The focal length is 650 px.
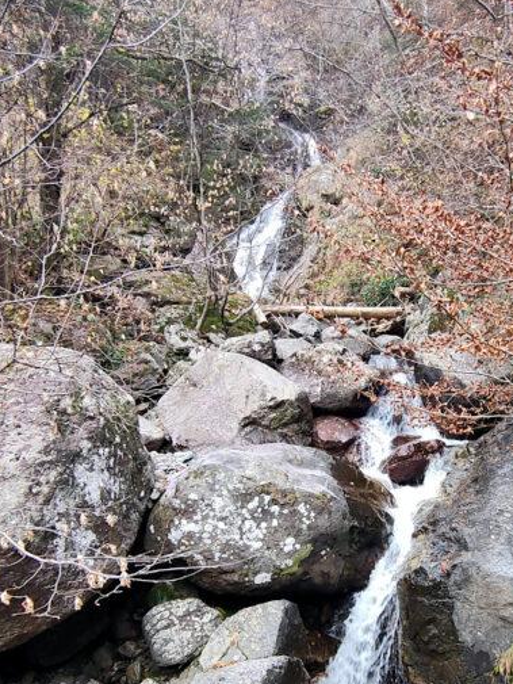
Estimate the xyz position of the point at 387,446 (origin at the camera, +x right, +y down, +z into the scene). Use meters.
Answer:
(1.76, 1.40, 8.37)

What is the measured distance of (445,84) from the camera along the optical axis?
25.4 ft

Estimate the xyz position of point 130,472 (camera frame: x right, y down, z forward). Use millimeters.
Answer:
(-1148, 1248, 6180)

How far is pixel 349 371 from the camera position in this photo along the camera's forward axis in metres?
7.28

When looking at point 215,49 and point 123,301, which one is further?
point 215,49

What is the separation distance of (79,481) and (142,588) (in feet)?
4.69

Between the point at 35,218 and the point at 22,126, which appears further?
the point at 35,218

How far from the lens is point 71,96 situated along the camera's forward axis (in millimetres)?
3269

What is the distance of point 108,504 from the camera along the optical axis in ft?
19.1

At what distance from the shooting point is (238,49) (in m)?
15.9

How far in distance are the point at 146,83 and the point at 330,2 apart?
10.3 meters

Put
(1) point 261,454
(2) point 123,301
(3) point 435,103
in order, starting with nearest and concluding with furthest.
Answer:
1. (1) point 261,454
2. (2) point 123,301
3. (3) point 435,103

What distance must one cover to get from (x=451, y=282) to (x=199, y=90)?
991 centimetres

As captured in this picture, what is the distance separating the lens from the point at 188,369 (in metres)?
8.97

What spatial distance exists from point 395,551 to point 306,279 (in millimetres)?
7757

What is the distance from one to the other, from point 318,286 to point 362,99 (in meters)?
7.49

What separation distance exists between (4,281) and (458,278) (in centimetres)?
634

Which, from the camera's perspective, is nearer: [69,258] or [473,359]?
[473,359]

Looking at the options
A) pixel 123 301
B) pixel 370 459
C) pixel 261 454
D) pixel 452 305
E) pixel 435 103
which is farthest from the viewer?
pixel 435 103

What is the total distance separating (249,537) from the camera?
5.97 metres

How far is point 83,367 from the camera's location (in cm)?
660

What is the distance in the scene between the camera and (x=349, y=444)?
8.51m

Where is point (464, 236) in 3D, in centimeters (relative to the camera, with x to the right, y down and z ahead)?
(157, -77, 483)
